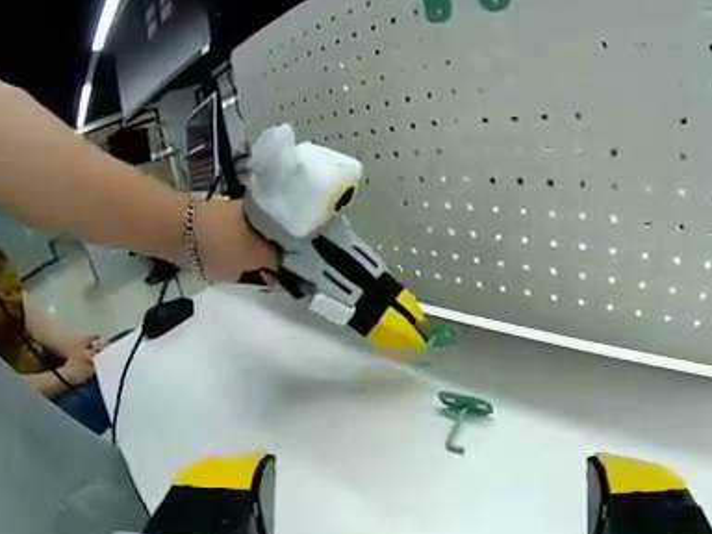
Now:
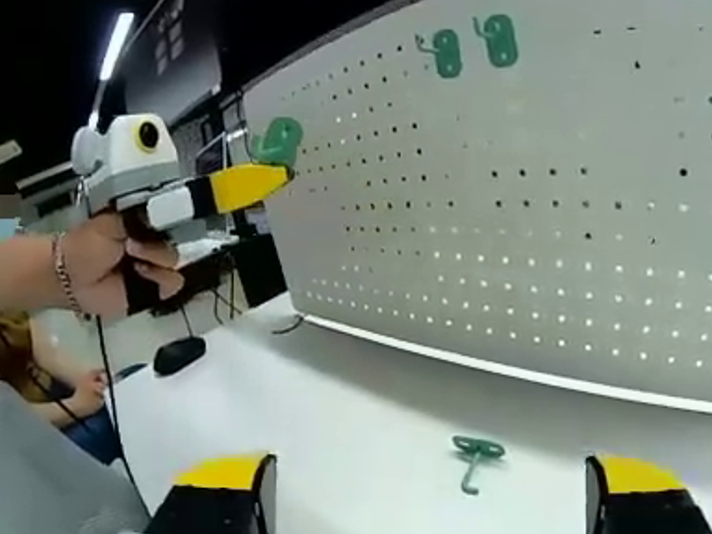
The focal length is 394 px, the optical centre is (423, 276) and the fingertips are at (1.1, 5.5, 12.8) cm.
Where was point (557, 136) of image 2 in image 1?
[549, 81]
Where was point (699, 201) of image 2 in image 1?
[699, 152]
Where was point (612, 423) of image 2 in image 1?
[604, 382]
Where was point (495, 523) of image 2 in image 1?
[483, 485]
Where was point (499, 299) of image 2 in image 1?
[489, 251]
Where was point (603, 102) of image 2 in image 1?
[598, 47]
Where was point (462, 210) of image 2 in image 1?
[451, 158]
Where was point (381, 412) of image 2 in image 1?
[367, 370]
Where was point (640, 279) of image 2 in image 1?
[636, 231]
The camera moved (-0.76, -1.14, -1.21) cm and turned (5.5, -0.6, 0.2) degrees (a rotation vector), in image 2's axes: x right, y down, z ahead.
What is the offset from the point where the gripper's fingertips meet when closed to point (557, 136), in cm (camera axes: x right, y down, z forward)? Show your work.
Same point in image 1: (549, 81)
Lens distortion: too large to triangulate
Depth by eye ≈ 27.4 cm
Right of the camera ≈ 10.2 cm
Down from the camera ≈ -10.7 cm
Offset = (right, down, depth) − fingertips = (10.2, -10.7, 27.4) − (1.1, 5.5, 12.8) = (9.1, -16.2, 14.6) cm
Is that point where the fingertips would close? no
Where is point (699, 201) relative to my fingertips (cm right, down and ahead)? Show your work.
Same point in image 1: (699, 152)
Lens distortion: too large to triangulate
Depth by eye ≈ 22.5 cm
Right of the camera ≈ 19.6 cm
Down from the camera ≈ -5.3 cm
Offset = (right, down, depth) − fingertips = (19.6, -5.3, 22.5) − (1.1, 5.5, 12.8) = (18.5, -10.8, 9.7) cm
Is that point where the fingertips would close? no
